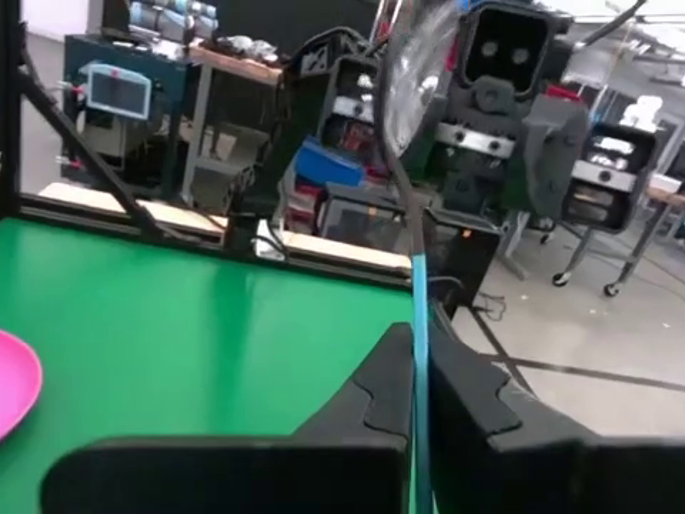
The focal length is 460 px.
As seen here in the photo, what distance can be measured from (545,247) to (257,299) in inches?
183.67

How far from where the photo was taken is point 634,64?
4950 millimetres

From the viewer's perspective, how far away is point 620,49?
4.85 m

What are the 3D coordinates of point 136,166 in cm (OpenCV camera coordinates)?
(-126.3, -55.7, 290.8)

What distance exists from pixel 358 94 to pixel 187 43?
2753mm

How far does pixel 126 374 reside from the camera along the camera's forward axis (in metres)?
0.53

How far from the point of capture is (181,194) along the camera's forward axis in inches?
117.45

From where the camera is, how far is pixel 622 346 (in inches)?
123.29

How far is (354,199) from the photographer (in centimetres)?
261.5

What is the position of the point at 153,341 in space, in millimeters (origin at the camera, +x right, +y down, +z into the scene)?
(-234, 106, 586)

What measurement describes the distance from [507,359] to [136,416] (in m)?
2.40

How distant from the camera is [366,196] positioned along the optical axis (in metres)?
2.69

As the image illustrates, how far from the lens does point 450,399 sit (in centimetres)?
7.2

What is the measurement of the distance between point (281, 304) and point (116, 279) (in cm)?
24.2

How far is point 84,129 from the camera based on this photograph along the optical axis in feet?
8.63

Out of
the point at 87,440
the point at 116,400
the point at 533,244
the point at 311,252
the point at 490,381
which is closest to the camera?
the point at 490,381

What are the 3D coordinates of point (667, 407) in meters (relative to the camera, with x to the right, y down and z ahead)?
(1.877, 0.871, 2.546)

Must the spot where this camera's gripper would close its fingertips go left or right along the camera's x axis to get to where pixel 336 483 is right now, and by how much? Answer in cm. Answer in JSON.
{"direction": "left", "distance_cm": 1.7}

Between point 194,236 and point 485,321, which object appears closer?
point 194,236

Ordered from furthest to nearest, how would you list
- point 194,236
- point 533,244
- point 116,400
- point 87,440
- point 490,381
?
point 533,244
point 194,236
point 116,400
point 87,440
point 490,381

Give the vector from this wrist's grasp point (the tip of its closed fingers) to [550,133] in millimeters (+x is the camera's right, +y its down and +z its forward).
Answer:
(87, -81, 117)

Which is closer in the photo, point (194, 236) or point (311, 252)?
point (194, 236)

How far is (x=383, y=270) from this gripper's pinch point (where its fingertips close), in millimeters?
842

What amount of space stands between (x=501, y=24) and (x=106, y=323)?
0.56 meters

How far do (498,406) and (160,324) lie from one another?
2.026 ft

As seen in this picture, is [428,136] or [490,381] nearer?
[490,381]

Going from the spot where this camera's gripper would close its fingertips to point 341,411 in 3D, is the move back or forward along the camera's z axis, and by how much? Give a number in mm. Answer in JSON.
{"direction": "back", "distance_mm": 44}
